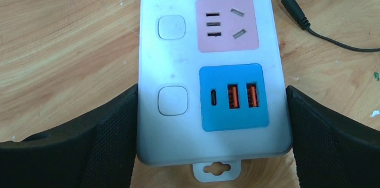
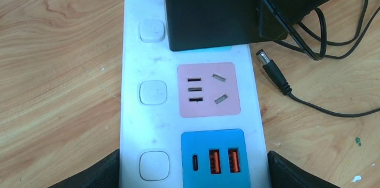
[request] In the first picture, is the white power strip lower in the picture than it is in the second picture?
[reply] no
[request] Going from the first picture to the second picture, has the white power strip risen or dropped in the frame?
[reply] dropped
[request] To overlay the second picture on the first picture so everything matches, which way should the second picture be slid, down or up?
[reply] up
